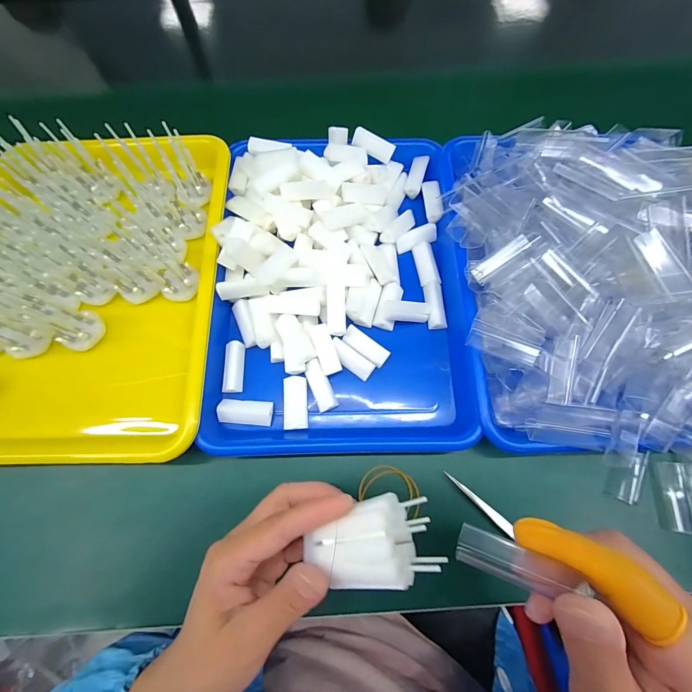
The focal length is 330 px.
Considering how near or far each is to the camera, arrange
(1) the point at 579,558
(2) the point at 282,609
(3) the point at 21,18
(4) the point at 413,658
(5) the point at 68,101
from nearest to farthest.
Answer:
(1) the point at 579,558 < (2) the point at 282,609 < (4) the point at 413,658 < (5) the point at 68,101 < (3) the point at 21,18

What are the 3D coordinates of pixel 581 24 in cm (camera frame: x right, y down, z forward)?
(117.5, -160.0, 163.8)

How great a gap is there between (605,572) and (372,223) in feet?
0.992

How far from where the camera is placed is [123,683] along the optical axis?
202 millimetres

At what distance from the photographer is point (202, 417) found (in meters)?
0.272

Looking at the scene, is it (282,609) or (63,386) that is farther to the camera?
(63,386)

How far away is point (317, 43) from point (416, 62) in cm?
50.1

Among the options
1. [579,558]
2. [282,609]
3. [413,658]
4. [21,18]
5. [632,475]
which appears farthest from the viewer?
[21,18]

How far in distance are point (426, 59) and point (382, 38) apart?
0.871 feet

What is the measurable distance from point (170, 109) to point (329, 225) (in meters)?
1.194

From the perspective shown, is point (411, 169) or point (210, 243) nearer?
point (210, 243)

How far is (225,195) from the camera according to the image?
0.340 metres

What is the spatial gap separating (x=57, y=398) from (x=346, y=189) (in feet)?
1.193

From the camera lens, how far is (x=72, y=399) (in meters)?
0.347

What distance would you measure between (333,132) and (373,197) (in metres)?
0.081

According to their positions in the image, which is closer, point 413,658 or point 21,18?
point 413,658

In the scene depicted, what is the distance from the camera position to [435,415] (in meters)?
0.297

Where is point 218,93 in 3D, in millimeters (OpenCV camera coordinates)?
(-477, -945, 1231)

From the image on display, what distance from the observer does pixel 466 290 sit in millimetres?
304

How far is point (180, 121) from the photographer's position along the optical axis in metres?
1.156

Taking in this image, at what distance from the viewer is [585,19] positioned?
1.627 m

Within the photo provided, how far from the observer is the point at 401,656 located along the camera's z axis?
0.320m

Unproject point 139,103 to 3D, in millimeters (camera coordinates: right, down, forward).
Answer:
(-665, -783, 1061)
